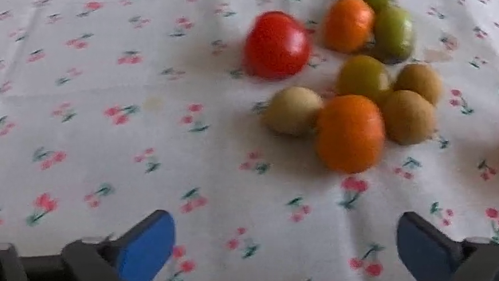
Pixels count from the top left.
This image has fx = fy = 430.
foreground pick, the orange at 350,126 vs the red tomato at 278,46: orange
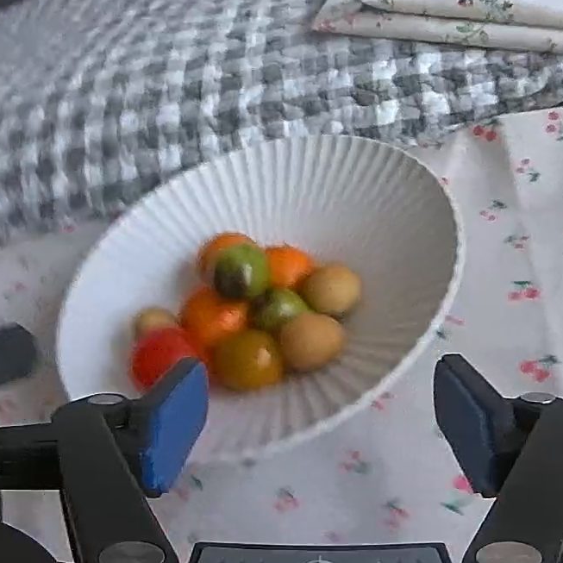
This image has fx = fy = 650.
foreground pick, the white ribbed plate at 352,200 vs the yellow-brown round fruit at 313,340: yellow-brown round fruit
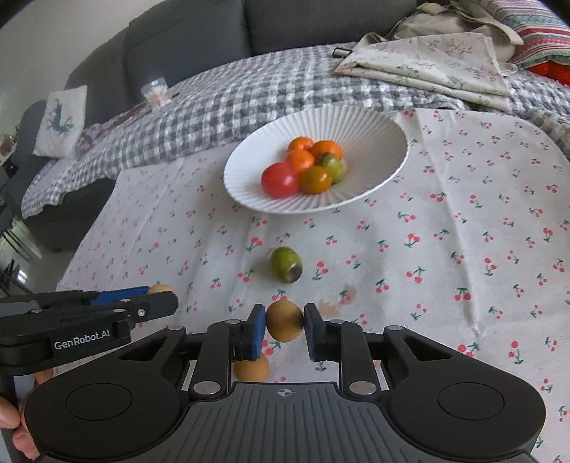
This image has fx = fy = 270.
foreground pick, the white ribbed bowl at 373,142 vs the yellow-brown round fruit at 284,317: yellow-brown round fruit
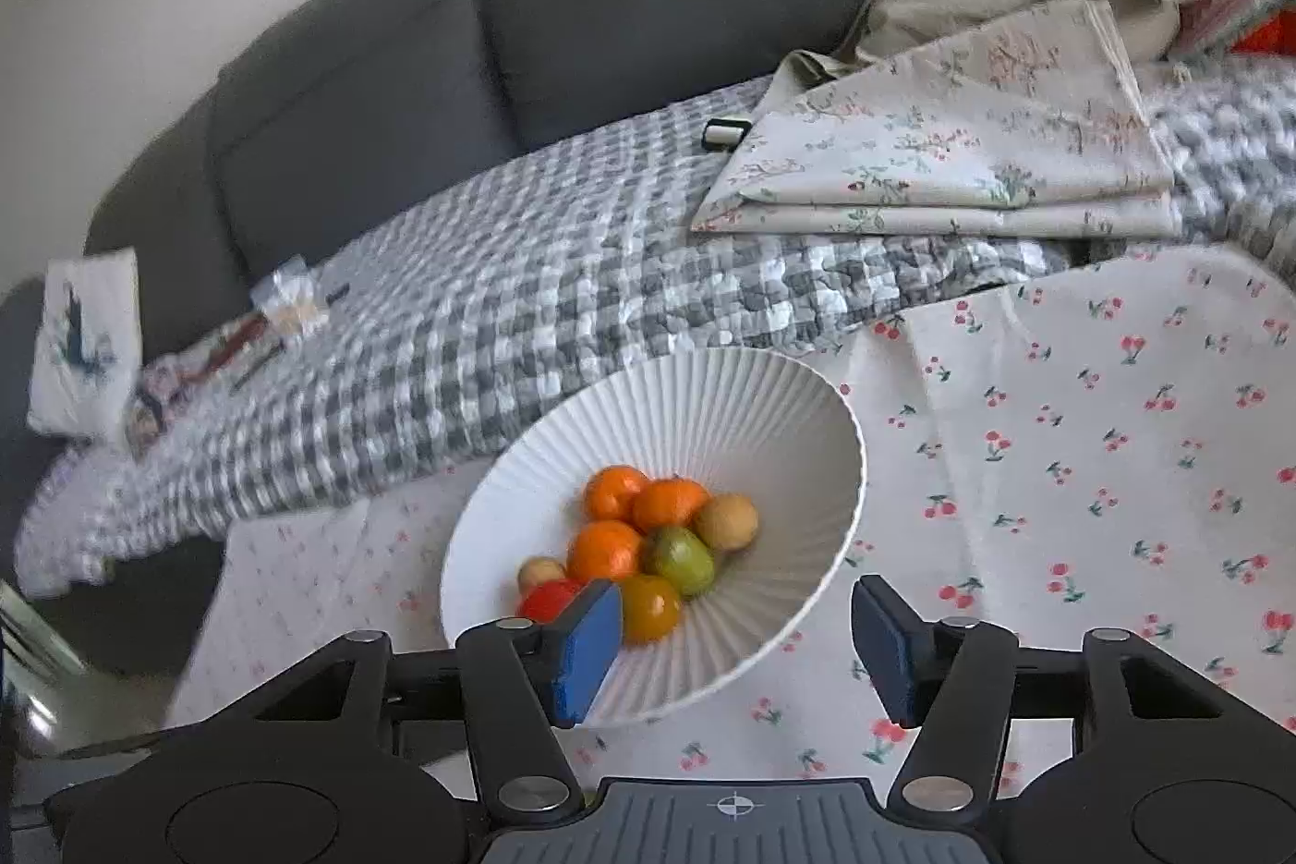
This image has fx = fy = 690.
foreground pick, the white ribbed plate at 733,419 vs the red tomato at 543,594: red tomato
